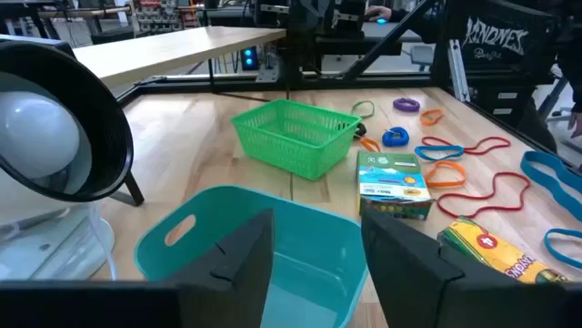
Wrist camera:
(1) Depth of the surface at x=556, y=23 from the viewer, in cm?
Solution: Approx. 65.1 centimetres
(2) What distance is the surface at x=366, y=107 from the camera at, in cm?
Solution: Approx. 60.4 centimetres
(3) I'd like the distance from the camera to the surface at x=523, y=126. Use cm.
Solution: Approx. 75.0 centimetres
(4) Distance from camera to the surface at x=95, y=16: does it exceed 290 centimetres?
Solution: Yes
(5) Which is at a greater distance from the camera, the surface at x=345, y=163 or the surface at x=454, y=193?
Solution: The surface at x=345, y=163
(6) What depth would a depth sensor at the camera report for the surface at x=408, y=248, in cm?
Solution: Approx. 7.3 centimetres
